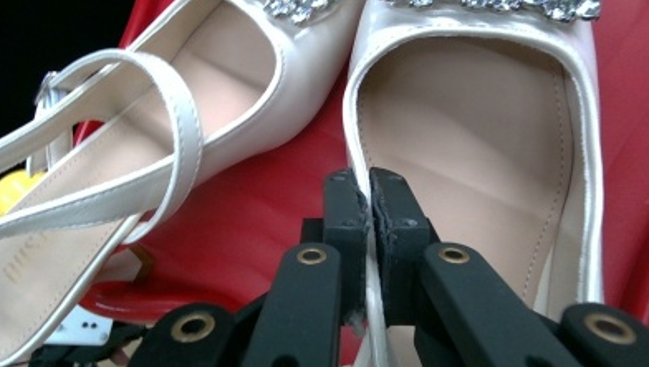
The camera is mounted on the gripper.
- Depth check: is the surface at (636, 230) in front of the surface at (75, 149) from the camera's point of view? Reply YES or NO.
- YES
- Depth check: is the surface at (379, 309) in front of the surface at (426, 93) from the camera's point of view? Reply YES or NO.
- YES
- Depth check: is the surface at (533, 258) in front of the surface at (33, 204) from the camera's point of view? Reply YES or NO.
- YES
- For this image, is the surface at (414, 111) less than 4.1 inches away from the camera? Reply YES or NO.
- NO
